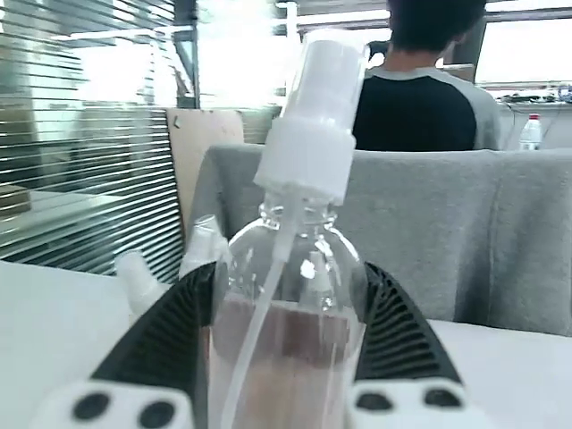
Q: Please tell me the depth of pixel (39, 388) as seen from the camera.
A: about 15 in
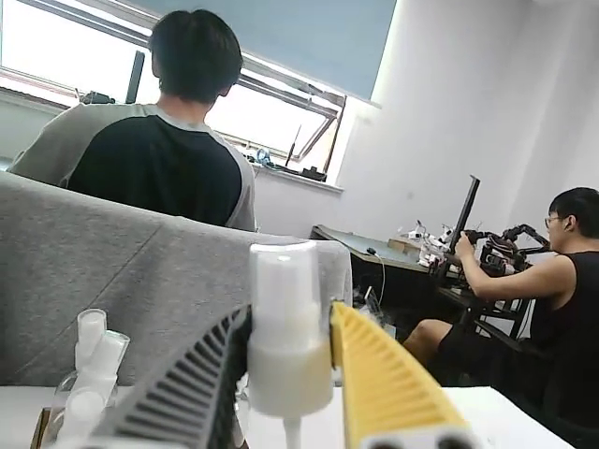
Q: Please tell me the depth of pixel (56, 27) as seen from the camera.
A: about 82 in
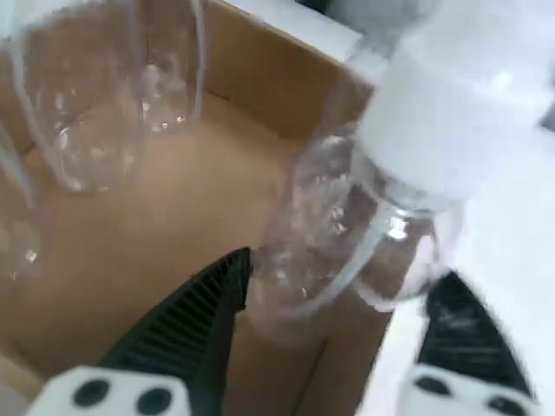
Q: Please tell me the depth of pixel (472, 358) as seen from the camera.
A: about 3 in
